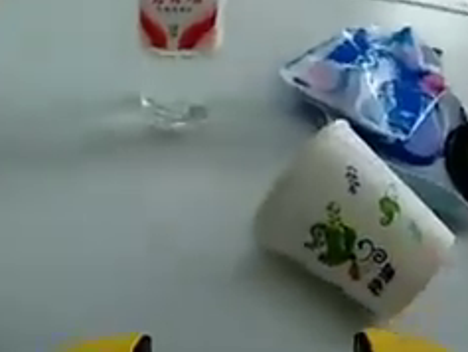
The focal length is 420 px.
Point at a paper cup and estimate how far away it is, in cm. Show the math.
Location: (340, 212)
Endpoints: (311, 271), (402, 180)
Apparent span = √((402 − 311)² + (271 − 180)²) = 129 px
True span ≈ 5.8 cm
Depth = focal length × true span / apparent span = 420 × 5.8 / 129 = 18.9 cm
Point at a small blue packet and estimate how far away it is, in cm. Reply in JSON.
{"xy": [374, 78], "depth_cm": 27.7}
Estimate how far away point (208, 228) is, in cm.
22.3
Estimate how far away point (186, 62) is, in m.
0.242
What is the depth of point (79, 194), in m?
0.227
